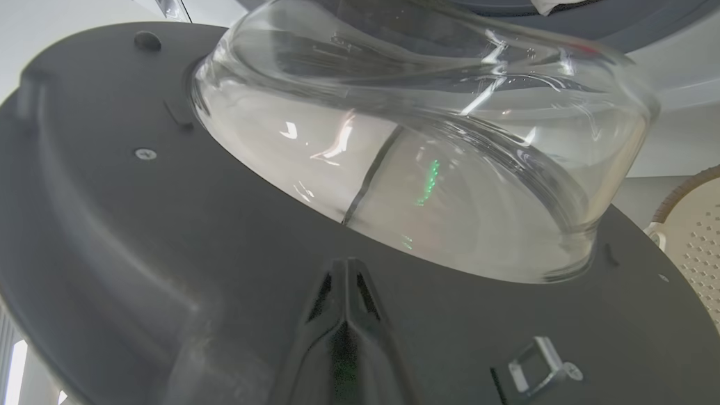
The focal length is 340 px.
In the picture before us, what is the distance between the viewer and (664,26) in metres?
0.294

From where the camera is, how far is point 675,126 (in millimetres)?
383

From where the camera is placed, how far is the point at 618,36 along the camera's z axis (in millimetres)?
324

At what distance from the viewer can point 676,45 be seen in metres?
0.297
